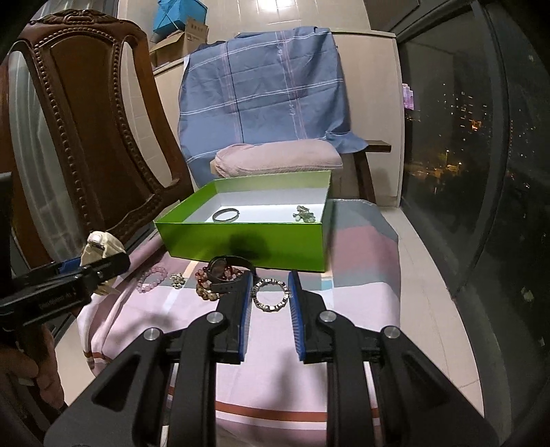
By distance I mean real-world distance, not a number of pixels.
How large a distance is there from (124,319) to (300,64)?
1213 mm

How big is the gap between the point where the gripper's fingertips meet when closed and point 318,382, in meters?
0.110

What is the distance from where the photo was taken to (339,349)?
0.184 ft

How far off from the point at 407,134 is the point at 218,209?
1.134m

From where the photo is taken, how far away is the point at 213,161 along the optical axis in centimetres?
62.7

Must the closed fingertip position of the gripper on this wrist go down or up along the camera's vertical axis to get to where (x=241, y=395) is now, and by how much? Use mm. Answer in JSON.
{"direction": "down", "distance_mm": 116}

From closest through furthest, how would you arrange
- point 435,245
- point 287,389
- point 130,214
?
point 287,389 → point 130,214 → point 435,245

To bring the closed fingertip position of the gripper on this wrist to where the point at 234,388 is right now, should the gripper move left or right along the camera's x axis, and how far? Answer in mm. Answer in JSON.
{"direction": "left", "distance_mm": 35}

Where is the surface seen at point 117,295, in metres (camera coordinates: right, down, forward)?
(-0.240, 0.111, 0.248)

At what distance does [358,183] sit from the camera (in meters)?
1.089

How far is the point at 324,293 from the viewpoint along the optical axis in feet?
0.767

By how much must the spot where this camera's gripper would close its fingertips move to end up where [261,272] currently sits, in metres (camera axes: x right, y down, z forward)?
(-0.016, 0.031, 0.156)

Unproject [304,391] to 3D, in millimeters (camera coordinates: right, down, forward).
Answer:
(27, 143, 137)

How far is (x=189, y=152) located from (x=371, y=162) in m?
1.024

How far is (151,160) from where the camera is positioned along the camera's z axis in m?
1.171

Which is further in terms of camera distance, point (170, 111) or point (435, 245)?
point (170, 111)

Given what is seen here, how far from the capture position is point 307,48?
0.810m

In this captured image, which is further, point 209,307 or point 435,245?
point 435,245

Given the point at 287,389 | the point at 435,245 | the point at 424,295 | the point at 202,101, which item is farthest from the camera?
the point at 202,101

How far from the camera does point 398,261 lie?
0.965 feet

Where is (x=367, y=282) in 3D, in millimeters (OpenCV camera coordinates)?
(115, 71, 228)

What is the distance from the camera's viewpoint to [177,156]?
1.473ft

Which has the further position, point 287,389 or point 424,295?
point 424,295

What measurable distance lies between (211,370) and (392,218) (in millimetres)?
1300

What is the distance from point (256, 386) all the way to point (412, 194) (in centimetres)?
125.9

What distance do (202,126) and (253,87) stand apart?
353 mm

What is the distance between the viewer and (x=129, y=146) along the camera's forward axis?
1.047ft
